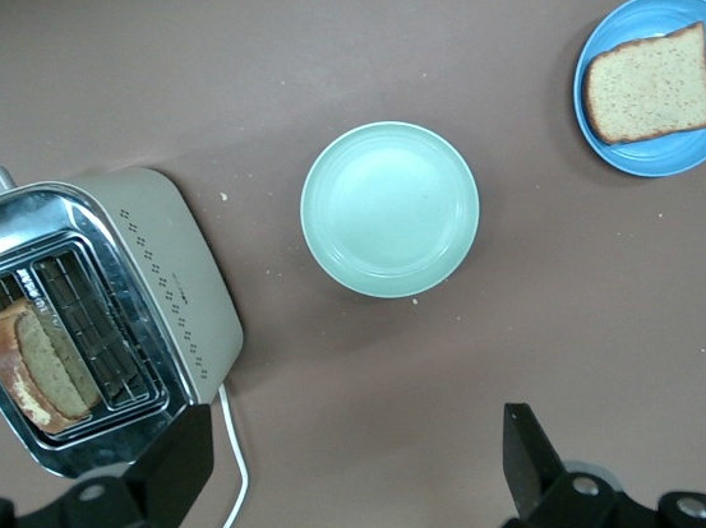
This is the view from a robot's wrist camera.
Which way should the toaster be pushed to move it toward the nearest side edge of the photo, right or left?
Answer: left
Seen from the wrist camera, if the gripper carried a box over to the toaster, which way would the gripper move, right or left?
Answer: left
